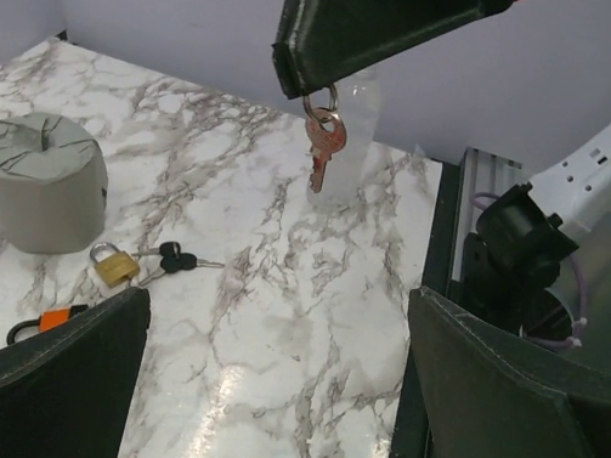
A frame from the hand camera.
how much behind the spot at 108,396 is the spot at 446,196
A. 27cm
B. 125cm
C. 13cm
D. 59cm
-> D
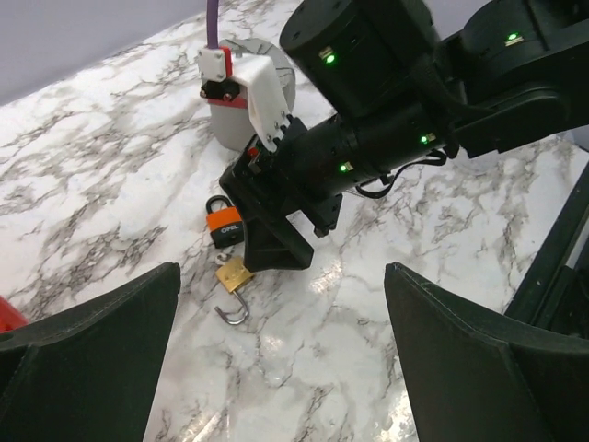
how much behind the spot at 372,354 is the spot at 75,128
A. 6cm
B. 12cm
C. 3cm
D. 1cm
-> B
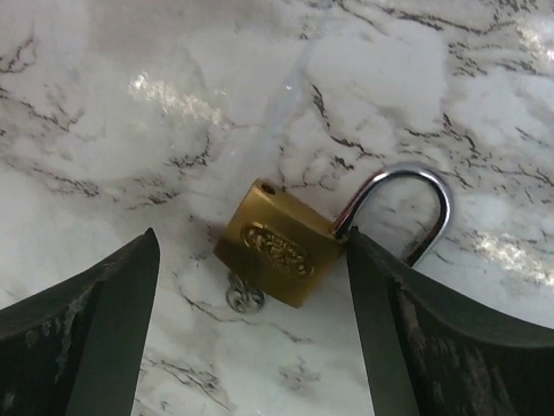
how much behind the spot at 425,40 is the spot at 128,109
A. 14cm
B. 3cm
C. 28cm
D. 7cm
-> B
